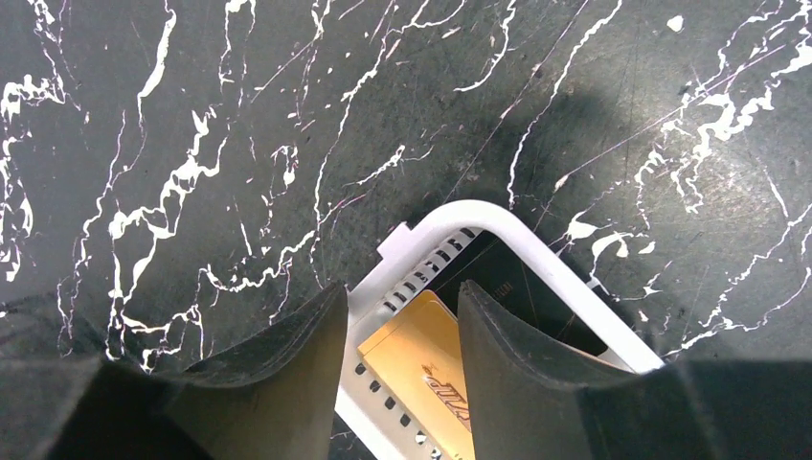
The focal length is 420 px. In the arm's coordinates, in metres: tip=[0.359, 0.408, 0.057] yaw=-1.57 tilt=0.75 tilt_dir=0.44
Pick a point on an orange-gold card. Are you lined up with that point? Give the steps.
Orange-gold card: pixel (410, 352)
Going straight down, the gripper lands at: (405, 284)
Offset right in the image ≈ 0.000 m
Offset up in the image ≈ -0.031 m
Image right, in the arm's axes = (cos(yaw), sin(yaw)) = (cos(-1.57), sin(-1.57)) = (0.001, -1.000)
Image up, in the arm's axes = (-sin(yaw), cos(yaw)) = (1.000, 0.001)
Move = offset right × image right + offset up × image up = 0.000 × (0.001, -1.000) + (-0.031) × (1.000, 0.001) = (-0.031, 0.000) m
Target = tip + move = (0.359, 0.408) + (-0.031, 0.000) = (0.328, 0.408) m
Distance to move = √((-0.031)² + 0.000²) = 0.031 m
Lined up (within 0.02 m)? 0.031 ≥ 0.02, so no
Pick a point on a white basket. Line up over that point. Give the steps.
White basket: pixel (418, 249)
Going straight down, the gripper lands at: (405, 284)
Offset right in the image ≈ 0.008 m
Offset up in the image ≈ 0.015 m
Image right, in the arm's axes = (cos(yaw), sin(yaw)) = (cos(-1.57), sin(-1.57)) = (0.001, -1.000)
Image up, in the arm's axes = (-sin(yaw), cos(yaw)) = (1.000, 0.001)
Move = offset right × image right + offset up × image up = 0.008 × (0.001, -1.000) + 0.015 × (1.000, 0.001) = (0.015, -0.008) m
Target = tip + move = (0.359, 0.408) + (0.015, -0.008) = (0.374, 0.400) m
Distance to move = √(0.015² + (-0.008)²) = 0.017 m
Lined up already (within 0.02 m)? 0.017 < 0.02, so yes
